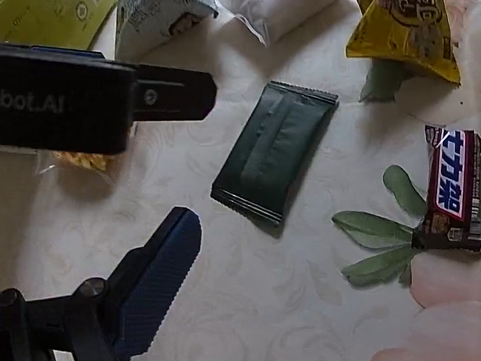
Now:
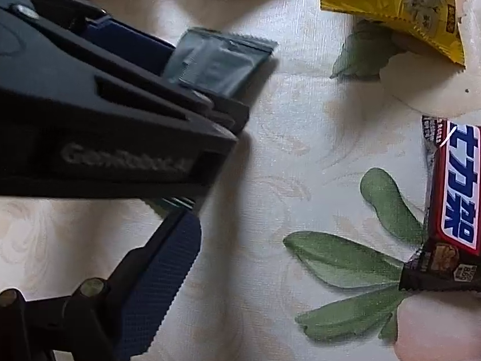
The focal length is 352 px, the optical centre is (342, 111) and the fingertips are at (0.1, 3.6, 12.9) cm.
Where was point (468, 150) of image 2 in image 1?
[456, 149]
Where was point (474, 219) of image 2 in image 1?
[460, 196]
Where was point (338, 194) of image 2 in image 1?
[368, 184]
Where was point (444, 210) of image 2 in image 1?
[438, 191]
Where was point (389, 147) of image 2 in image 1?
[403, 149]
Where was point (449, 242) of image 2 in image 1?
[442, 212]
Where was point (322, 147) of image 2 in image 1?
[355, 153]
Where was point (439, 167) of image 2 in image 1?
[435, 161]
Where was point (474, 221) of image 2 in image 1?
[460, 197]
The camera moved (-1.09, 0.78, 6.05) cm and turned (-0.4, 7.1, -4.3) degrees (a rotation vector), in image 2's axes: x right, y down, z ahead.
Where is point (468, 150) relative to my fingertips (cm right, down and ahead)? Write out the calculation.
In image 1: (456, 149)
Lens distortion: small
Without the rotation = (456, 149) rotated by (0.4, -7.1, 4.3) degrees = (406, 152)
Disparity in x = 406 - 468 = -62 px
Pixels from centre = 406 - 342 = 64 px
Depth = (focal length * move right - pixels from centre * move ahead) / disparity = (352 * (-1.09) - 64 * 6.05) / (-62) = (-383.68 - 387.2) / (-62) = -770.88 / (-62) = 12.4 cm
Right of the camera: about 4.7 cm
Down from the camera: about 1.4 cm
From the fingertips = (right, down, depth) - fingertips = (4.7, 1.4, 12.4) - (0.1, 3.6, 12.9) = (4.6, -2.2, -0.5) cm
Between the fingers? no
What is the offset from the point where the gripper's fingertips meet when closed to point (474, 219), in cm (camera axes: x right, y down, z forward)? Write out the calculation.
In image 1: (460, 196)
Lens distortion: noticeable, but triangulation still works here
Without the rotation = (460, 196) rotated by (0.4, -7.1, 4.3) degrees = (407, 197)
Disparity in x = 407 - 474 = -67 px
Pixels from centre = 407 - 342 = 65 px
Depth = (focal length * move right - pixels from centre * move ahead) / disparity = (352 * (-1.09) - 65 * 6.05) / (-67) = (-383.68 - 393.25) / (-67) = -776.93 / (-67) = 11.6 cm
Right of the camera: about 4.8 cm
Down from the camera: about 3.9 cm
From the fingertips = (right, down, depth) - fingertips = (4.8, 3.9, 11.6) - (0.1, 3.6, 12.9) = (4.7, 0.3, -1.3) cm
Between the fingers? maybe
